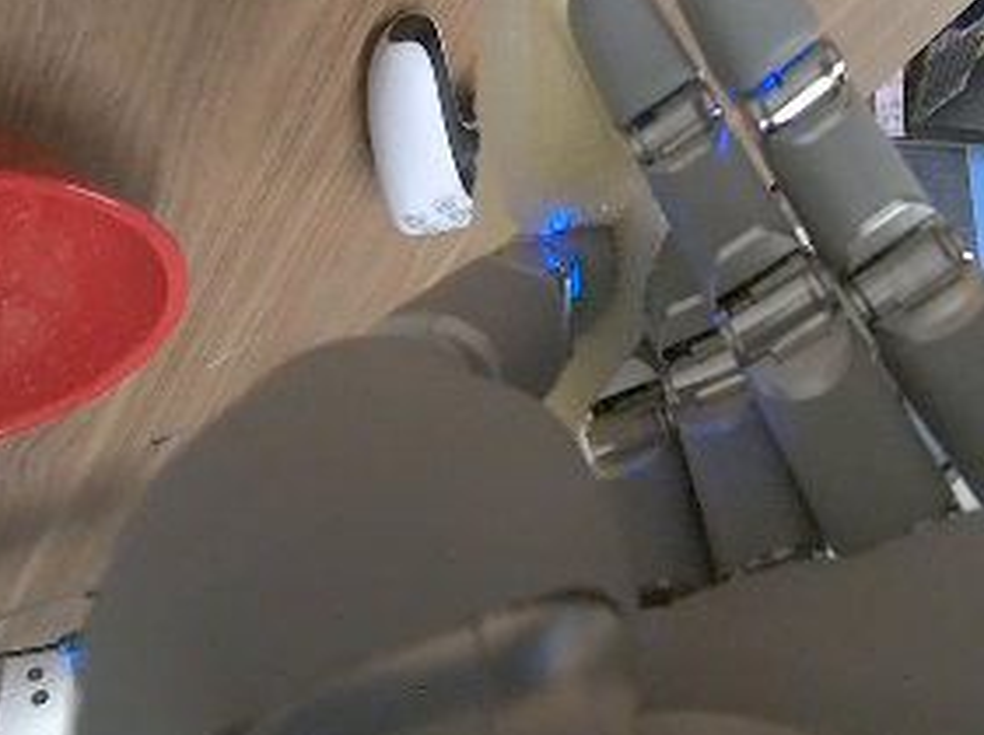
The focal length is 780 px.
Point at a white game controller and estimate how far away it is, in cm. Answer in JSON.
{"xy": [421, 131], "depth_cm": 32.9}
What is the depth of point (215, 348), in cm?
46.3
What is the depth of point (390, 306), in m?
0.533
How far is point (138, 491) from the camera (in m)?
0.579
